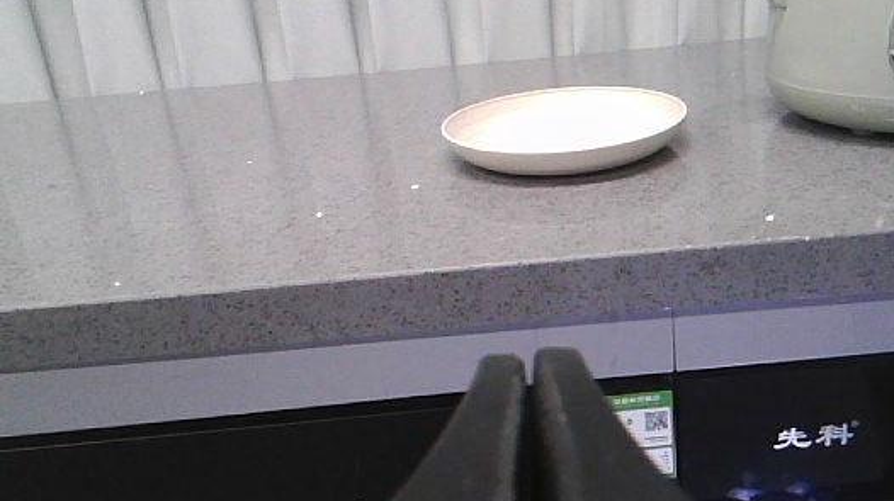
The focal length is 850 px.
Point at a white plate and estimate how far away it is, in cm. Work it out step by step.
Position in the image: (580, 129)
Opposite edges: (442, 130), (675, 130)
Apparent size = 675 − 442 = 233 px
Real size ≈ 18.8 cm
Depth = focal length × real size / apparent size = 850 × 18.8 / 233 = 68.6 cm
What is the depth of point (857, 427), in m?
0.54
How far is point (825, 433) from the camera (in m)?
0.54
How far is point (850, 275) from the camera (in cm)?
48.9
